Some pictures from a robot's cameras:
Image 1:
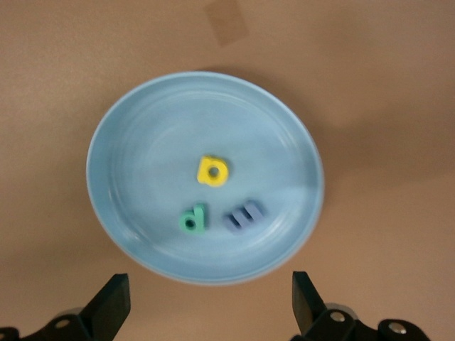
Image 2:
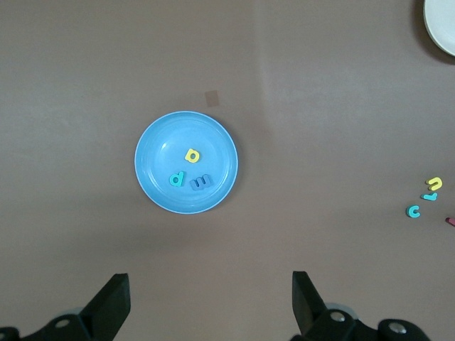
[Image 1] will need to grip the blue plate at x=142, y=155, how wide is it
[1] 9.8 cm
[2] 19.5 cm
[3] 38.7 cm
2
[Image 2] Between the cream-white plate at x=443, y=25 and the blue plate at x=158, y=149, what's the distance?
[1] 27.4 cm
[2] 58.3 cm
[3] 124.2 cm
2
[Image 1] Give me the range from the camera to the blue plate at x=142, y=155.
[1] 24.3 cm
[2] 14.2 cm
1
